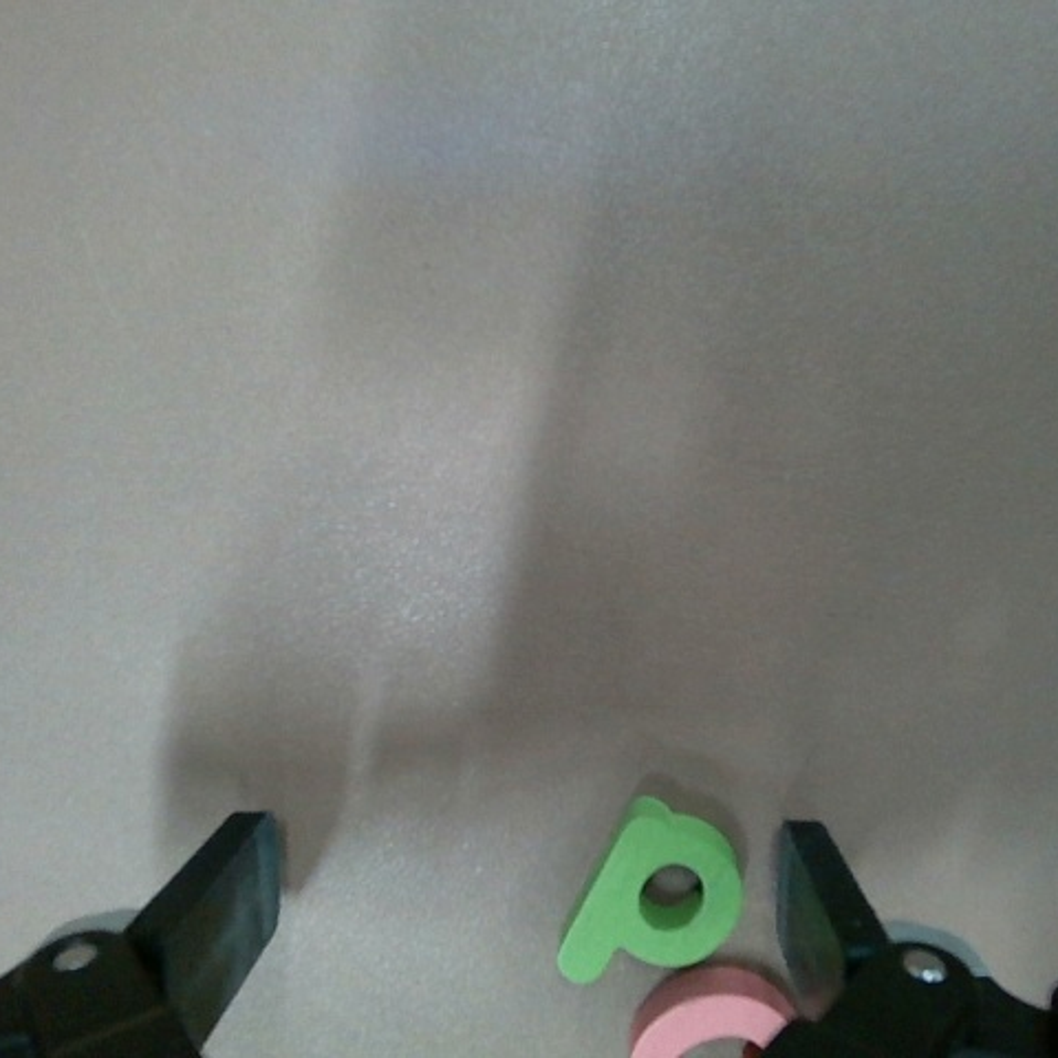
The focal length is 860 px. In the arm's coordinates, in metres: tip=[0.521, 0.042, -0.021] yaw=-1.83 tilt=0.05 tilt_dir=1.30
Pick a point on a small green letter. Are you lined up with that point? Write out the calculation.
Small green letter: pixel (666, 935)
Going straight down, the gripper lands at: (528, 861)
Gap right in the picture ~ 0.026 m
Gap up in the picture ~ -0.003 m
Picture right, in the arm's axes = (cos(yaw), sin(yaw)) = (cos(-1.83), sin(-1.83)) = (-0.256, -0.967)
Picture up, in the arm's axes = (-sin(yaw), cos(yaw)) = (0.967, -0.256)
Move = gap right * picture right + gap up * picture up = 0.026 * (-0.256, -0.967) + (-0.003) * (0.967, -0.256) = (-0.010, -0.024) m
Goal = tip + move = (0.521, 0.042) + (-0.010, -0.024) = (0.511, 0.018) m
Distance to move = sqrt((-0.010)**2 + (-0.024)**2) = 0.026 m
Lined up (within 0.02 m)? 0.026 >= 0.02, so no
